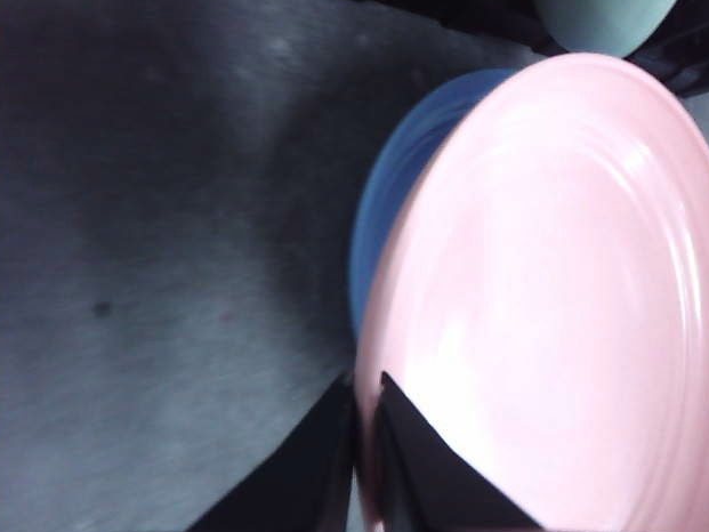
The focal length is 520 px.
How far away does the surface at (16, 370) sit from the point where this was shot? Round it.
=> 17 centimeters.
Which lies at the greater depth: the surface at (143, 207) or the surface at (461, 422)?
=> The surface at (143, 207).
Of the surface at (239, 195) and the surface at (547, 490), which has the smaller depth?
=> The surface at (547, 490).
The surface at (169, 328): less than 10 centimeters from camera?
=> No.
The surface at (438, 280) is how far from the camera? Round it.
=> 13 centimeters.
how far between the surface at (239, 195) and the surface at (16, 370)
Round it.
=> 10 centimeters.
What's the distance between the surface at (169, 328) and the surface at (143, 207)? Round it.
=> 5 centimeters.
